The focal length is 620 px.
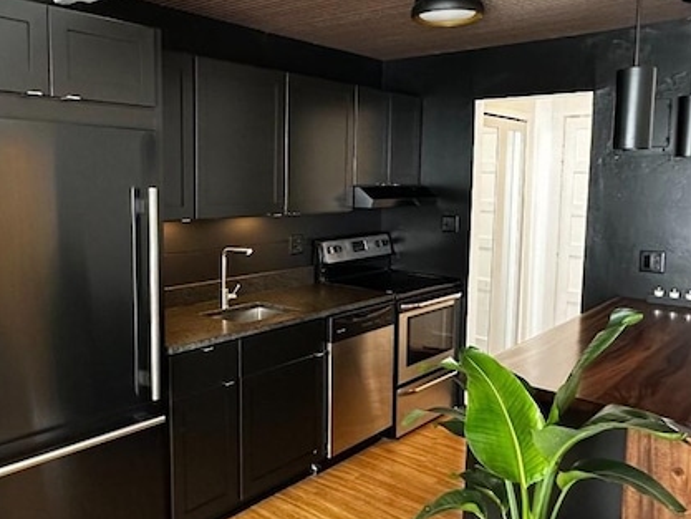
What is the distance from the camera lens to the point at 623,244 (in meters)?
3.74

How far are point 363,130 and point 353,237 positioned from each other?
79 cm

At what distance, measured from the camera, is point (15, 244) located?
1980 mm

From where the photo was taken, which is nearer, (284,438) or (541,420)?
(541,420)

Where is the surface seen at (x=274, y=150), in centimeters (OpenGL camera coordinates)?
(-39, 60, -334)

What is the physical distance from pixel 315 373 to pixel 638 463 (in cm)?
169

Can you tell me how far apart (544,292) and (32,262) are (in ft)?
13.7

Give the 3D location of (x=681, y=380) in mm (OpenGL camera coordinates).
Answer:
(1144, -412, -2264)

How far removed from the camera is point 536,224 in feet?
17.0

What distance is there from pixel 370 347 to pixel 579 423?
5.40 ft

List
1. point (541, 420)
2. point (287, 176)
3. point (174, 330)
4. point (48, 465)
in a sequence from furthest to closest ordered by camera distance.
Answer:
point (287, 176)
point (174, 330)
point (48, 465)
point (541, 420)

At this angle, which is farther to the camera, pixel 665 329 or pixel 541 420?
pixel 665 329

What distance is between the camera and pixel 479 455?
5.53ft

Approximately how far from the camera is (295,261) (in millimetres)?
4021

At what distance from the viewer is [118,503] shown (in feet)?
7.82

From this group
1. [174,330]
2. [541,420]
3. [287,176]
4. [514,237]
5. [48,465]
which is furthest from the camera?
[514,237]

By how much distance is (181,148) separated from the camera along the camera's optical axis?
2860 millimetres

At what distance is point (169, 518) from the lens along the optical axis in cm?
267

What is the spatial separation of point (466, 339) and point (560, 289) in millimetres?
1110

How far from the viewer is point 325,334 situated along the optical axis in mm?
3351

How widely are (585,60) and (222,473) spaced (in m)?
3.08

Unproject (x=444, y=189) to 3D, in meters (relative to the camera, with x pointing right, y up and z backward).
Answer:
(0.69, 0.49, -4.43)

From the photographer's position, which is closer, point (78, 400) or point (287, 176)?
point (78, 400)
